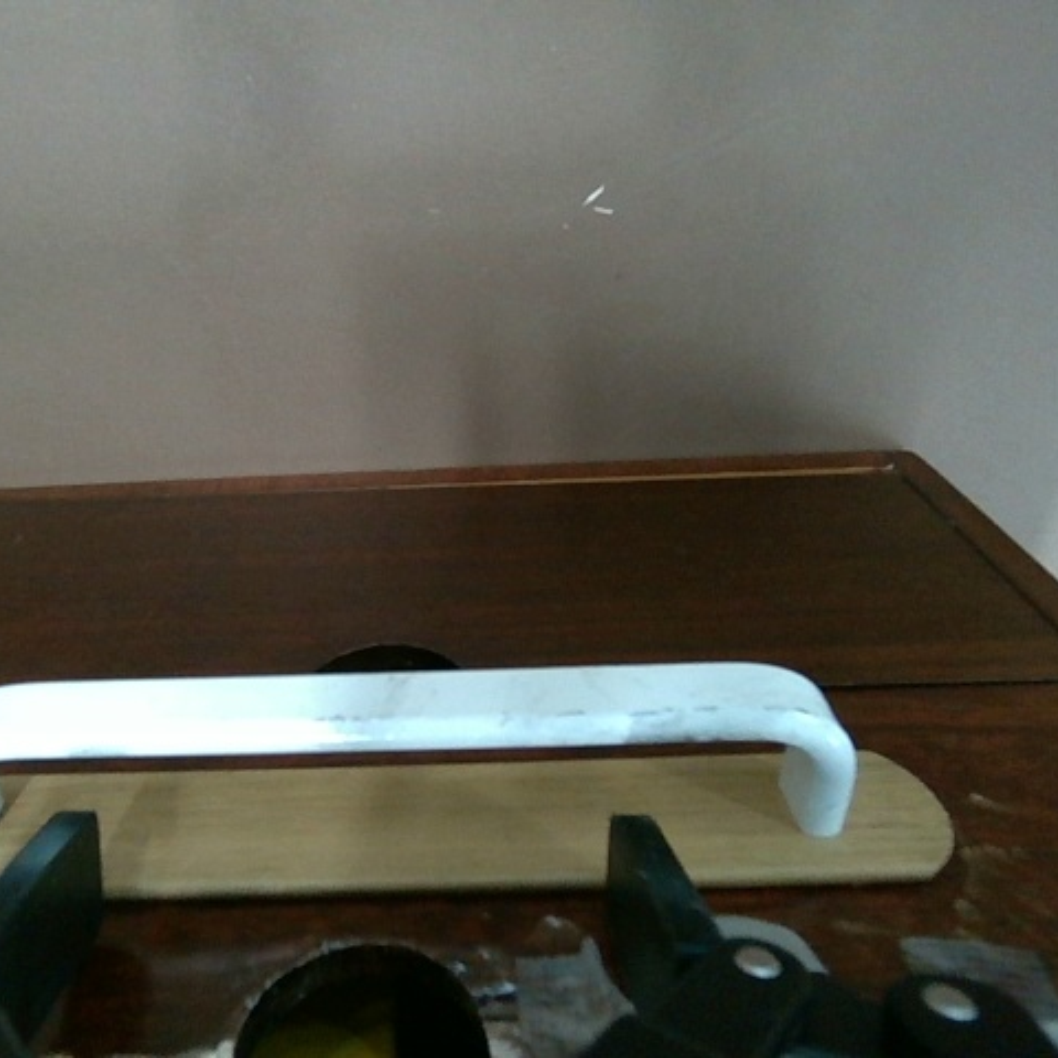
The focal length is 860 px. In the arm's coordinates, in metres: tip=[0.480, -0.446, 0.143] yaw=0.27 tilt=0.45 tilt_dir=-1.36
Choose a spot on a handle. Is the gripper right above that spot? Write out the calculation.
Handle: pixel (380, 710)
Going straight down, the gripper lands at: (352, 861)
Gap right in the picture ≈ 0.007 m
Gap up in the picture ≈ 0.040 m
Picture right, in the arm's axes = (cos(yaw), sin(yaw)) = (cos(0.27), sin(0.27)) = (0.964, 0.267)
Picture up, in the arm's axes = (-sin(yaw), cos(yaw)) = (-0.267, 0.964)
Move = gap right · picture right + gap up · picture up = 0.007 · (0.964, 0.267) + 0.040 · (-0.267, 0.964) = (-0.004, 0.040) m
Target = tip + move = (0.480, -0.446) + (-0.004, 0.040) = (0.476, -0.406) m
Length of the move = √((-0.004)² + 0.040²) = 0.040 m
Lined up (within 0.02 m)? 0.040 ≥ 0.02, so no
